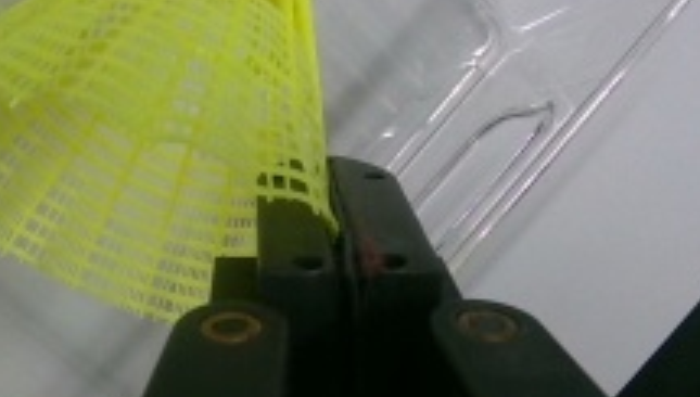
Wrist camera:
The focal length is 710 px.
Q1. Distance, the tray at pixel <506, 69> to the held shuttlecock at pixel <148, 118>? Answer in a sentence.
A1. The distance from the tray at pixel <506, 69> to the held shuttlecock at pixel <148, 118> is 16.5 centimetres.

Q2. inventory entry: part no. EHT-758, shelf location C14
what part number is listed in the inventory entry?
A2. the part number listed is EHT-758.

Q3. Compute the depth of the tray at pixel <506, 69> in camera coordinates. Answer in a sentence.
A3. The z-distance from the camera to the tray at pixel <506, 69> is 25.9 centimetres.

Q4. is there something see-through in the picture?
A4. yes, the clear plastic container

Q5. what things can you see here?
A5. a yellow mesh shuttlecock, black gripper jaws, a clear plastic tray

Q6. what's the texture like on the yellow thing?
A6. it has an open mesh pattern, like a grid of little holes with ribs running through it.

